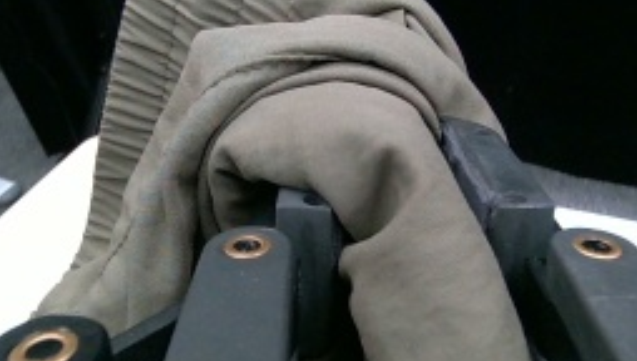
What's the 3D distance the surface at (369, 196) to the surface at (242, 199) (mm)? Answer: 26
Give an estimate of the distance between the surface at (374, 88) and the surface at (304, 109). Report lengths in mm. Answer: 14
Would you say the surface at (354, 179) sits under 57 mm away from the camera? Answer: no
